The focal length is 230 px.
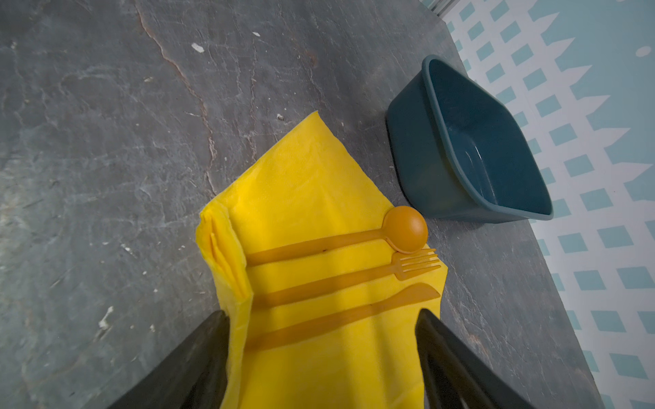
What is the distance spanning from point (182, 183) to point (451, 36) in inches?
29.16

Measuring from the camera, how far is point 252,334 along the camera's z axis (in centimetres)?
12.5

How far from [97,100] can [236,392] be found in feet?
0.525

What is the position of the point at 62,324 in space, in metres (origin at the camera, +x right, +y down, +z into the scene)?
(-0.104, 0.049, 0.092)

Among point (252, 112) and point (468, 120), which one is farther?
point (468, 120)

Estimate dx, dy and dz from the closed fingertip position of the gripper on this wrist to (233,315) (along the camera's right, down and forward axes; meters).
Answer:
(-0.044, 0.007, 0.022)

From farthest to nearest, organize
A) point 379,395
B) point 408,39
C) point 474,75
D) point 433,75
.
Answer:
1. point 474,75
2. point 408,39
3. point 433,75
4. point 379,395

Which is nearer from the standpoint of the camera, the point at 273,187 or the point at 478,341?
the point at 273,187

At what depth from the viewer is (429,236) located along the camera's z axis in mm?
248

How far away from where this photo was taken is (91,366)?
9.3 cm

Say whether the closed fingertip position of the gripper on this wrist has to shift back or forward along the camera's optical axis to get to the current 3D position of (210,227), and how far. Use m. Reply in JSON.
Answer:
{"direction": "forward", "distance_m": 0.033}

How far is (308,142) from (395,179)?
0.109 m

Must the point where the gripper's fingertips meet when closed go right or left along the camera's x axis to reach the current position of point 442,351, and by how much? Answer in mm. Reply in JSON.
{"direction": "right", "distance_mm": 41}

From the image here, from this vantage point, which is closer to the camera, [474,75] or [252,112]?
[252,112]

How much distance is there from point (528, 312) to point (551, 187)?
259 millimetres

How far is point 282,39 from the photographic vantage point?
22.1 cm

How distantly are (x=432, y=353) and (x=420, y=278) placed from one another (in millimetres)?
144

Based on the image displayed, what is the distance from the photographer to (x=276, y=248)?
147 mm

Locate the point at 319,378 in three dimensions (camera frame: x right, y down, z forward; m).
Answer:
(-0.001, 0.101, 0.136)

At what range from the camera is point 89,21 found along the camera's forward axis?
0.134 meters

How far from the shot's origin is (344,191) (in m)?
0.198

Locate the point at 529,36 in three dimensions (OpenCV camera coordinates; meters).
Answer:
(0.430, -0.308, 0.473)

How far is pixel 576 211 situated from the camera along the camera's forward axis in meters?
0.410

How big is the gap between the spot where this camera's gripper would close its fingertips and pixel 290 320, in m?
0.052

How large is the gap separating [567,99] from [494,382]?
1.934 feet

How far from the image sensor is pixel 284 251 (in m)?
0.150

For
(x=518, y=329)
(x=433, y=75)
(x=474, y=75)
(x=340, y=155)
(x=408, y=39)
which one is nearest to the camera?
(x=340, y=155)
